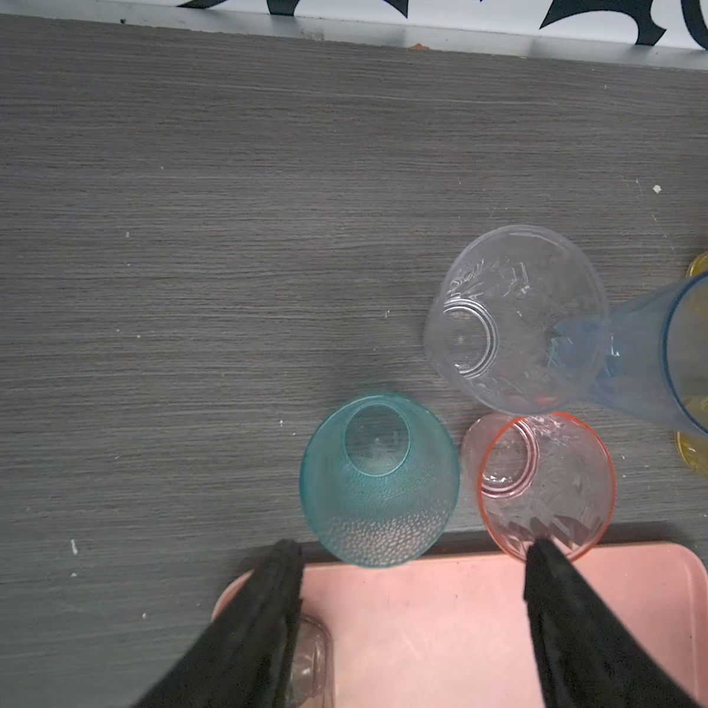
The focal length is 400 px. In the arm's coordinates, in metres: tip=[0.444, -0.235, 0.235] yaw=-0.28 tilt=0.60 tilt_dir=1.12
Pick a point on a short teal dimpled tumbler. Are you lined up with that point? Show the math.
Short teal dimpled tumbler: at (379, 482)
Where the gripper would land if lowered straight down: (383, 475)
Offset right in the picture ≈ -0.002 m
Offset up in the picture ≈ -0.003 m
Picture right, in the arm's axes = (cos(yaw), sin(yaw)) = (cos(-0.28), sin(-0.28)) = (0.961, -0.276)
Picture up, in the arm's axes = (-sin(yaw), cos(yaw)) = (0.276, 0.961)
Move = offset right * picture right + offset up * picture up = -0.002 * (0.961, -0.276) + (-0.003) * (0.276, 0.961) = (-0.003, -0.002) m
Goal = tip + move = (0.444, -0.235) + (-0.003, -0.002) = (0.441, -0.237) m
Distance to move = sqrt((-0.003)^2 + (-0.002)^2) = 0.004 m
Lined up (within 0.02 m)? 0.004 < 0.02, so yes
